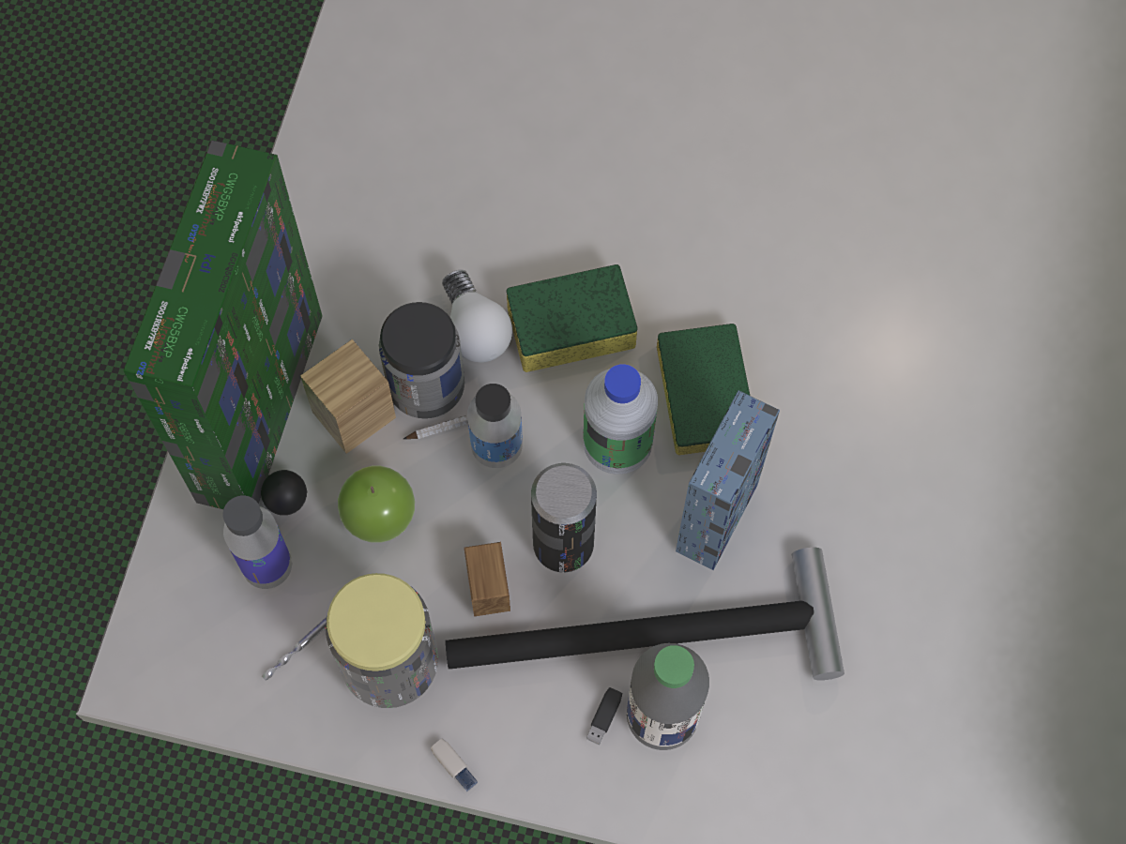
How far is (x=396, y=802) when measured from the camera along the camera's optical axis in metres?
2.158

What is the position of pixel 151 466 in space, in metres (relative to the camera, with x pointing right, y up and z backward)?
(-0.540, -0.058, -2.326)

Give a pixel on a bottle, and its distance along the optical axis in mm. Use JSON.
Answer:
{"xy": [494, 427], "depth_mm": 1504}

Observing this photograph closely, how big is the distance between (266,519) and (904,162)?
0.705 m

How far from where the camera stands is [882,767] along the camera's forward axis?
58.06 inches

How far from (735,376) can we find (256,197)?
1.536 feet

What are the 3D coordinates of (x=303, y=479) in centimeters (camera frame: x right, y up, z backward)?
(-23.0, -5.1, -157.2)

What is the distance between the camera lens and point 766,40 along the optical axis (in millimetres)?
1751

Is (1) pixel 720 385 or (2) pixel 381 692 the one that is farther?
(1) pixel 720 385

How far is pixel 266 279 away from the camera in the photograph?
1.420m

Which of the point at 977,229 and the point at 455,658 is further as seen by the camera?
the point at 977,229

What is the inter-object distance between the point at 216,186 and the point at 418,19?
473 millimetres

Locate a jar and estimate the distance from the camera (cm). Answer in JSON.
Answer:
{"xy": [422, 360], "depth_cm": 149.9}

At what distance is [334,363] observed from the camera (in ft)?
5.007

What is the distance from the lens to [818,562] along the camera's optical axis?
1518 millimetres

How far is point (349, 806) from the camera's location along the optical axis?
7.074 feet

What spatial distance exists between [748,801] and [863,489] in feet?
0.974

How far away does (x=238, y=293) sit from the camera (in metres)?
1.356

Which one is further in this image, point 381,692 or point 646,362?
point 646,362
